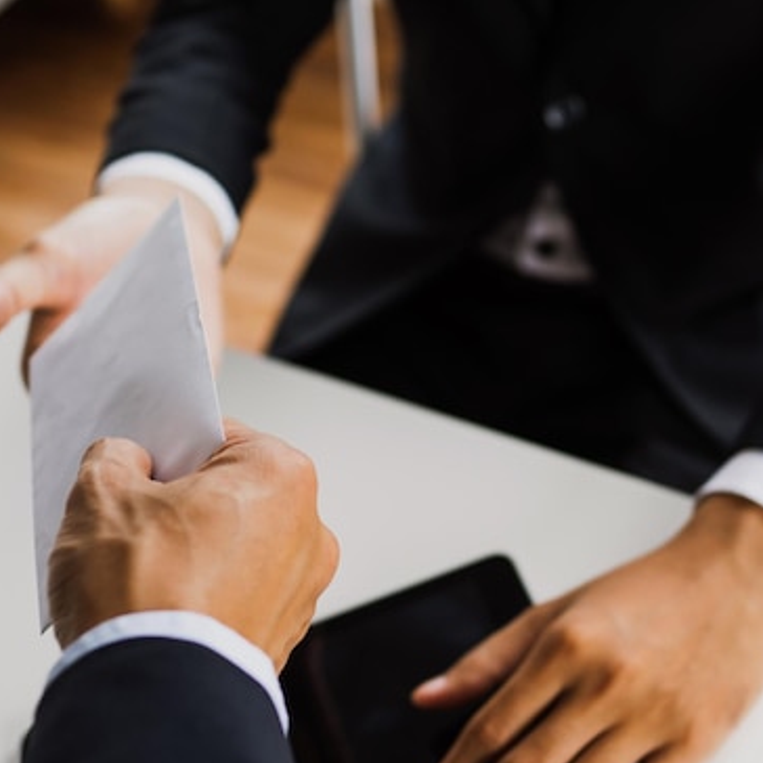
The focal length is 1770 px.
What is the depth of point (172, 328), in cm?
69.7
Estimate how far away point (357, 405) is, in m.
0.930
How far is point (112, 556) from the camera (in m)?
0.664
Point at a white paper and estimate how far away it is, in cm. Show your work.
Location: (124, 378)
Edges: (40, 625), (179, 206)
Apparent size = √((179 - 40)² + (625 - 206)²) = 441 px
Actual size ≈ 18.0 cm
Distance = focal length · actual size / apparent size = 1770 · 18.0 / 441 = 72.2 cm
